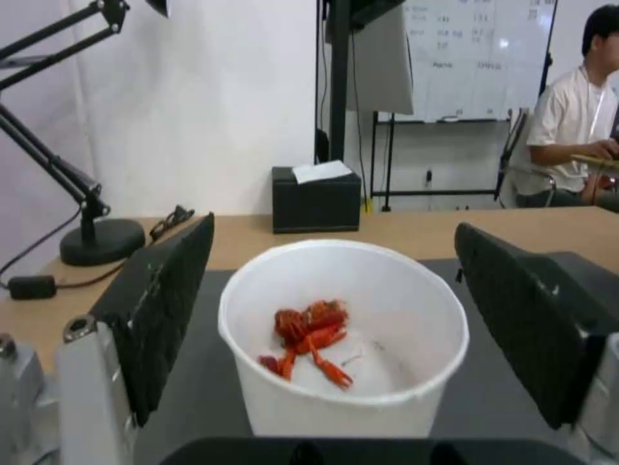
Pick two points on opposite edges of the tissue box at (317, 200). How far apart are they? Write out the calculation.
True size ~ 19.9 cm
Endpoints: (273, 200), (360, 200)
Size in the image = 360 - 273 = 87 px
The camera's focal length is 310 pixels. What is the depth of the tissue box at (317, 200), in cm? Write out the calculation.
Distance from the camera = focal length * true size / size in the image = 310 * 19.9 / 87 = 70.9 cm
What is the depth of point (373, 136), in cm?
296.4
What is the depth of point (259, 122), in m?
0.782
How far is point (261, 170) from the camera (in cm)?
81.1
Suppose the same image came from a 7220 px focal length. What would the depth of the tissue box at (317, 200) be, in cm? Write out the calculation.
Distance from the camera = focal length * true size / size in the image = 7220 * 19.9 / 87 = 1651.5 cm
